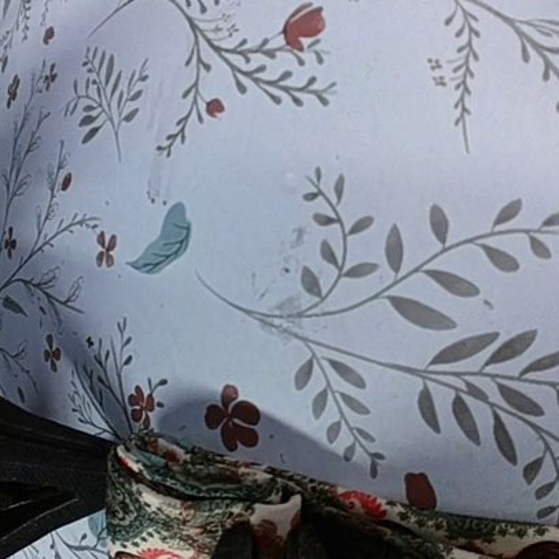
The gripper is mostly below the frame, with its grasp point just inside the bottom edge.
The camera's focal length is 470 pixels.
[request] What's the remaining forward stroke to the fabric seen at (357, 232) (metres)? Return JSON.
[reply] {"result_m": 0.024}
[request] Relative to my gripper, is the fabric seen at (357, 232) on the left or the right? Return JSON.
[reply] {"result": "right"}
